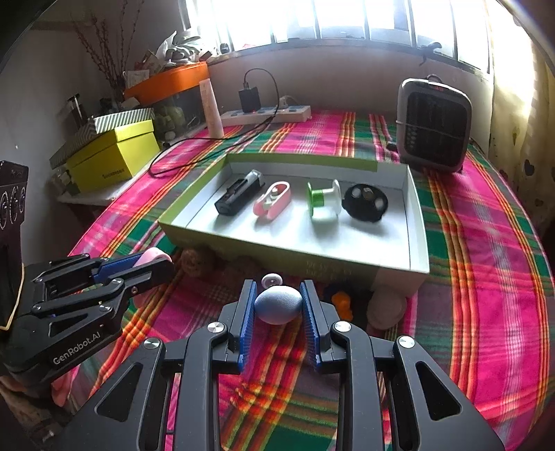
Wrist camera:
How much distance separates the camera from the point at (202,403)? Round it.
0.04m
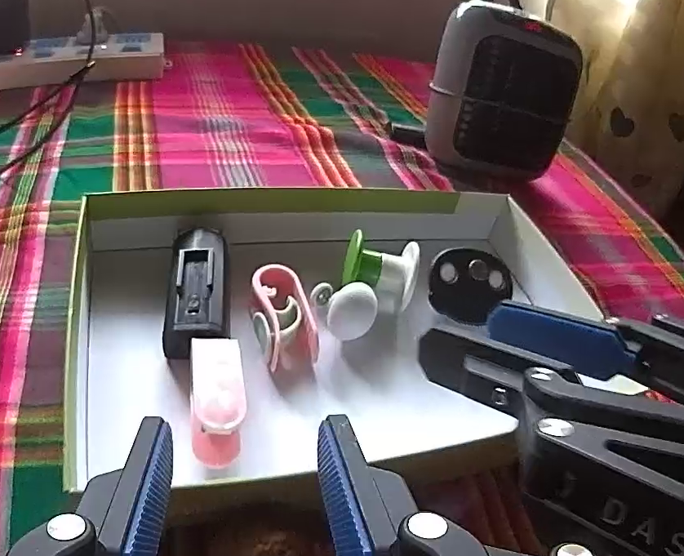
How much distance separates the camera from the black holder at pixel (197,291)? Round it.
0.20m
